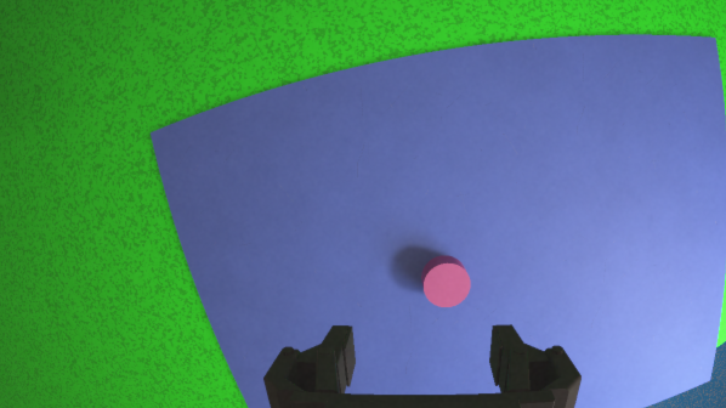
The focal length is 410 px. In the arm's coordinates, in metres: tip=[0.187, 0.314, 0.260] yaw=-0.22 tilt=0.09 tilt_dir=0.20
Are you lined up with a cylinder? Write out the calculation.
Cylinder: pixel (446, 281)
Where the gripper would land: (404, 233)
Offset right in the image ~ 0.035 m
Offset up in the image ~ -0.038 m
Image right, in the arm's axes = (cos(yaw), sin(yaw)) = (cos(-0.22), sin(-0.22)) = (0.976, -0.218)
Image up, in the arm's axes = (-sin(yaw), cos(yaw)) = (0.218, 0.976)
Move = offset right * image right + offset up * image up = 0.035 * (0.976, -0.218) + (-0.038) * (0.218, 0.976) = (0.026, -0.045) m
Goal = tip + move = (0.187, 0.314) + (0.026, -0.045) = (0.213, 0.269) m
Distance to move = sqrt(0.026**2 + (-0.045)**2) = 0.052 m
Lined up (within 0.02 m)? 0.052 >= 0.02, so no
